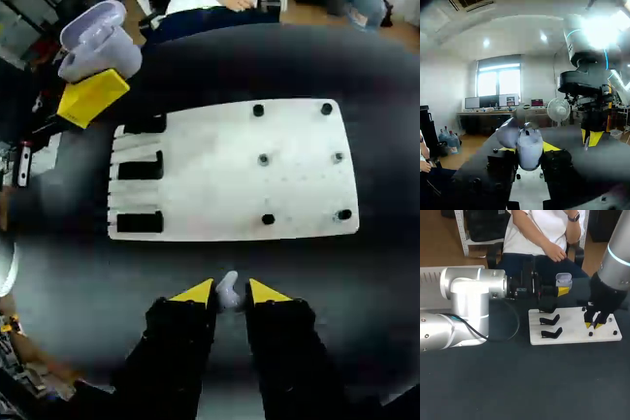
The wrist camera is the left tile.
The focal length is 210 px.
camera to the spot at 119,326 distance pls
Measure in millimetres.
Looks like 239 millimetres.
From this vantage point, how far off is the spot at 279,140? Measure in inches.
It's about 7.9 inches away.
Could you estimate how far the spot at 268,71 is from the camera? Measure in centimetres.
Close to 21.8 centimetres.
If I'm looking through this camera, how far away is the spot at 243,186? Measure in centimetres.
Roughly 20.7 centimetres.
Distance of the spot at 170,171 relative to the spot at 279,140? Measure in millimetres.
approx 126 millimetres
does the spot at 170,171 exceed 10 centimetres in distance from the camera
yes
